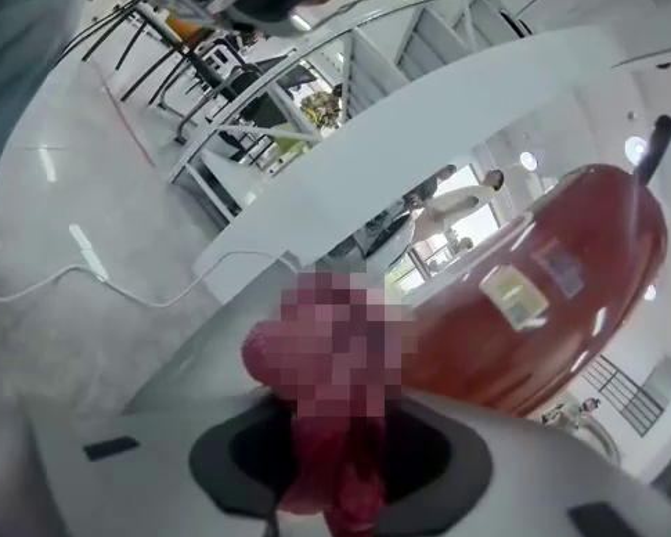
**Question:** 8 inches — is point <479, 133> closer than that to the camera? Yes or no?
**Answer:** no

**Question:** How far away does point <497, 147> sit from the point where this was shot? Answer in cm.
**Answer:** 445 centimetres

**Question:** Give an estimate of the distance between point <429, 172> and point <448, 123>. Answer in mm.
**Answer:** 168 millimetres

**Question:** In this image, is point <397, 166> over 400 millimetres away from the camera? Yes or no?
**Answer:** yes

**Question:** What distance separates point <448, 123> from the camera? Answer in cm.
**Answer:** 51 centimetres

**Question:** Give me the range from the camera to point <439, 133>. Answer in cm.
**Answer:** 52 centimetres

